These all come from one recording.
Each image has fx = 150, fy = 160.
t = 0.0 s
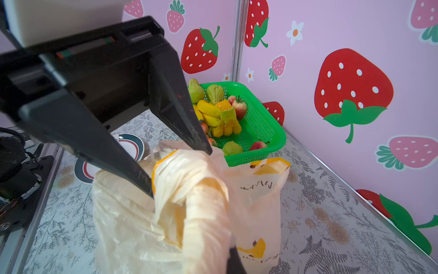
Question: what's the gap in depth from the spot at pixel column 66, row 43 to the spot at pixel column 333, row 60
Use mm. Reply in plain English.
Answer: The front-to-back separation from the spot at pixel column 66, row 43 back to the spot at pixel column 333, row 60 is 325 mm.

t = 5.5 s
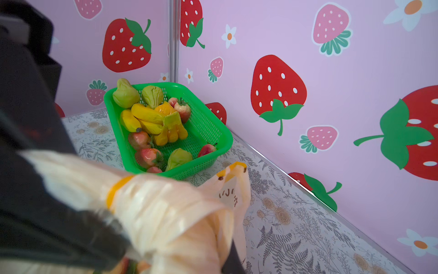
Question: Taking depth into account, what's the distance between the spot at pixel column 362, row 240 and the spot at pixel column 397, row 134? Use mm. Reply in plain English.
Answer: The straight-line distance between the spot at pixel column 362, row 240 and the spot at pixel column 397, row 134 is 251 mm.

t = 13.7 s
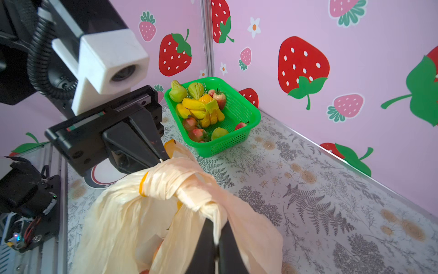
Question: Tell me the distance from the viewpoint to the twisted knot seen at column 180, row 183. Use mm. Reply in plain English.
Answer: Along the camera's viewing axis, the twisted knot seen at column 180, row 183 is 100 mm out.

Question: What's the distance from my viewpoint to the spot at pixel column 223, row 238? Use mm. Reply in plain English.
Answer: Along the camera's viewing axis, the spot at pixel column 223, row 238 is 71 mm out.

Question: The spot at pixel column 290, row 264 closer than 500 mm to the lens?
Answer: yes

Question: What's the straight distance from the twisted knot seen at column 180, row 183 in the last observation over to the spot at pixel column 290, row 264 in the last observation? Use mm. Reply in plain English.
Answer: Measured point to point, the twisted knot seen at column 180, row 183 in the last observation and the spot at pixel column 290, row 264 in the last observation are 353 mm apart.

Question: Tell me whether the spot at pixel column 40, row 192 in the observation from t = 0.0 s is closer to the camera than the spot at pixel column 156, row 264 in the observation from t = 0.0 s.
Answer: no

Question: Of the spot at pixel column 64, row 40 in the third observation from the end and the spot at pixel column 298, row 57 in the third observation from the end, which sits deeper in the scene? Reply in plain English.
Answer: Of the spot at pixel column 64, row 40 in the third observation from the end and the spot at pixel column 298, row 57 in the third observation from the end, the more remote from the camera is the spot at pixel column 298, row 57 in the third observation from the end.

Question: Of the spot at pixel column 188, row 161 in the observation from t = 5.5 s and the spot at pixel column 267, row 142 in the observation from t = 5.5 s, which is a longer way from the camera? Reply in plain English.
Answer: Of the two, the spot at pixel column 188, row 161 in the observation from t = 5.5 s and the spot at pixel column 267, row 142 in the observation from t = 5.5 s, the farther is the spot at pixel column 267, row 142 in the observation from t = 5.5 s.

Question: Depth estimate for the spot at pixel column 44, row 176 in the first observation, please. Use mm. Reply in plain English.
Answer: The spot at pixel column 44, row 176 in the first observation lies at roughly 408 mm from the camera.

